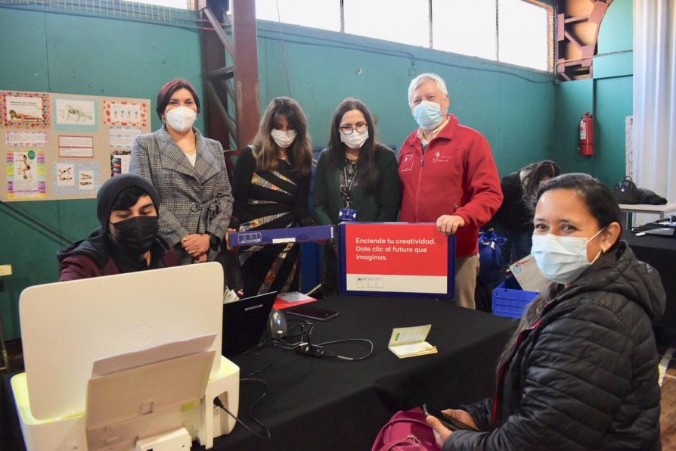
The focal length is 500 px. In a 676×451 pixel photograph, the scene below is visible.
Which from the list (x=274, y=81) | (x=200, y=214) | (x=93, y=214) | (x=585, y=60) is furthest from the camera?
(x=585, y=60)

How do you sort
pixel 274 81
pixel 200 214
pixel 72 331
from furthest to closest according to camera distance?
pixel 274 81 → pixel 200 214 → pixel 72 331

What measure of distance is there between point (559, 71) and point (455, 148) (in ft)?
18.1

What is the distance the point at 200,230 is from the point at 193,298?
1296mm

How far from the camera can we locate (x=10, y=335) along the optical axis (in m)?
3.05

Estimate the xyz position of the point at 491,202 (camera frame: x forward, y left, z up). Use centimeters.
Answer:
(217, -67, 10)

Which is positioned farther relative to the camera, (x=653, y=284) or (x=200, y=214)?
(x=200, y=214)

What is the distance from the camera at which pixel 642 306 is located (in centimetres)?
99

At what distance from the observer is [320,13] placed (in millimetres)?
4348

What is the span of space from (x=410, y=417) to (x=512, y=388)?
0.25 metres

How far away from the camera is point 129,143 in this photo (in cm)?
335

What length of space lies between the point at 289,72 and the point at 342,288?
2.48 metres

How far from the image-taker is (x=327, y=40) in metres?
4.28

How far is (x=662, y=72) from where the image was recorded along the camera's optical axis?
5.05 m

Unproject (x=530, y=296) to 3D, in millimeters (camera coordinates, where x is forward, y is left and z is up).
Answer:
(3010, -1166, -428)

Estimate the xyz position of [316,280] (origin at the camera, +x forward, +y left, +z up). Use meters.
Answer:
(3.78, 0.16, -0.42)

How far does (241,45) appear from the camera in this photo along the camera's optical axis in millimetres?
3281

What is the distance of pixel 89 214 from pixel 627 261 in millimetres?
3194

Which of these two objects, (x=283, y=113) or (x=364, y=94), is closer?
(x=283, y=113)

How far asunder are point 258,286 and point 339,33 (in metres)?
2.79

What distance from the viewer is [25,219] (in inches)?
121

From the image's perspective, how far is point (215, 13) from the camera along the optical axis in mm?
3553
